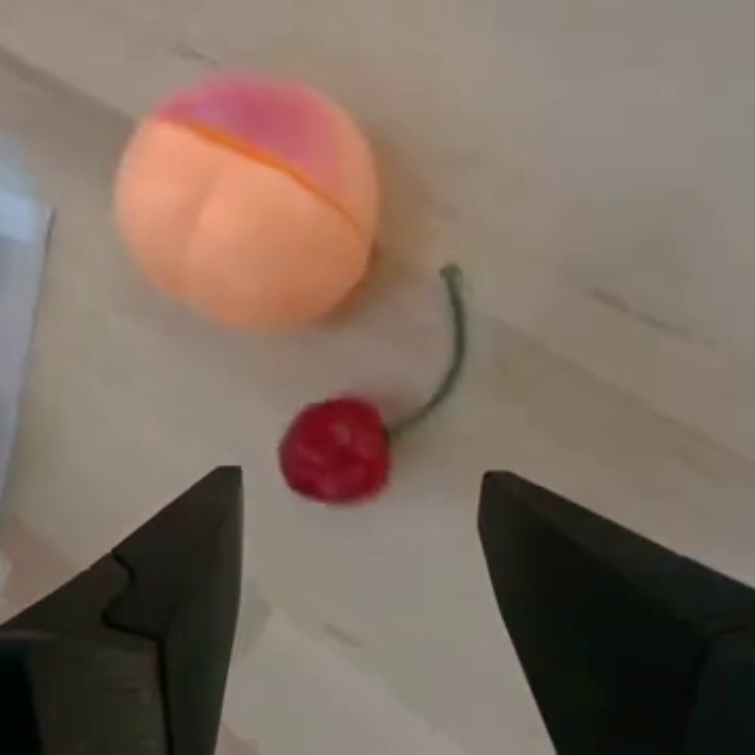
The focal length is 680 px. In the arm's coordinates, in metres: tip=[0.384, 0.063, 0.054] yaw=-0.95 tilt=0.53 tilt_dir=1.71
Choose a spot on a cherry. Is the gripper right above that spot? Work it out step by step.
Cherry: pixel (336, 445)
Going straight down, the gripper lands at: (446, 438)
Gap right in the picture: about -0.019 m
Gap up in the picture: about 0.000 m
Picture right, in the arm's axes = (cos(yaw), sin(yaw)) = (cos(-0.95), sin(-0.95)) = (0.582, -0.813)
Picture up, in the arm's axes = (-sin(yaw), cos(yaw)) = (0.813, 0.582)
Move = gap right * picture right + gap up * picture up = -0.019 * (0.582, -0.813) + 0.000 * (0.813, 0.582) = (-0.011, 0.015) m
Target = tip + move = (0.384, 0.063) + (-0.011, 0.015) = (0.373, 0.078) m
Distance to move = sqrt((-0.011)^2 + 0.015^2) = 0.019 m
Lined up (within 0.02 m)? 0.019 < 0.02, so yes
